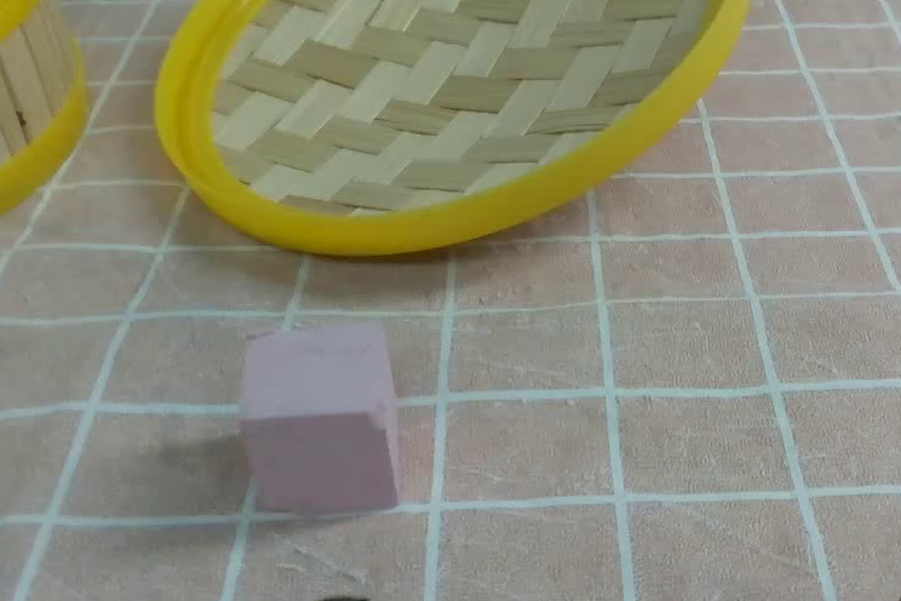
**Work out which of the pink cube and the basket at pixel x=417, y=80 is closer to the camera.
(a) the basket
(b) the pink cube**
b

